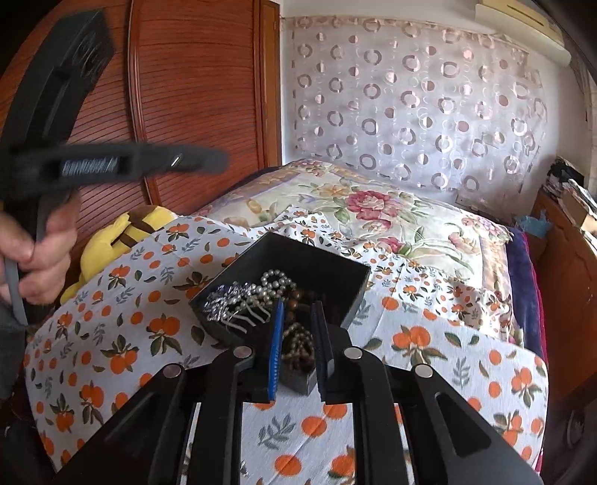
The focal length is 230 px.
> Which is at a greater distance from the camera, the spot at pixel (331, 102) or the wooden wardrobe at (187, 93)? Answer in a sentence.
Of the spot at pixel (331, 102) and the wooden wardrobe at (187, 93), the more distant from the viewpoint is the spot at pixel (331, 102).
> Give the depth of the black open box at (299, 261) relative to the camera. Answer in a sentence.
In this image, the depth of the black open box at (299, 261) is roughly 25.9 centimetres.
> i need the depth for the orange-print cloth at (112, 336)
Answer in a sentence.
From the lens, the orange-print cloth at (112, 336) is about 20.7 centimetres away.
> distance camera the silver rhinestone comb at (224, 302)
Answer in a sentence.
The z-distance from the camera to the silver rhinestone comb at (224, 302) is 19.0 centimetres.
